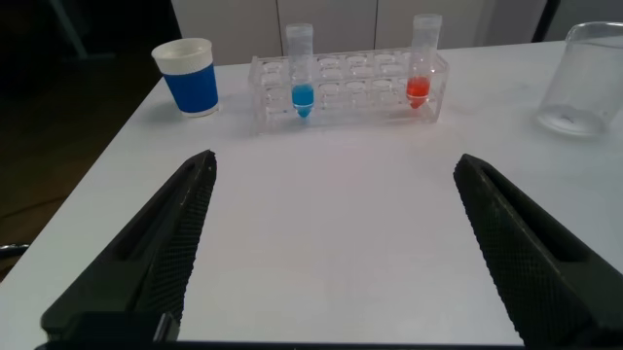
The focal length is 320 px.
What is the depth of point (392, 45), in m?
1.295
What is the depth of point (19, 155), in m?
1.859
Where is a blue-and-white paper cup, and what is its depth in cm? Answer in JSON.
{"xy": [182, 66], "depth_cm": 40.2}
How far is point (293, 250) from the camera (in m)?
0.271
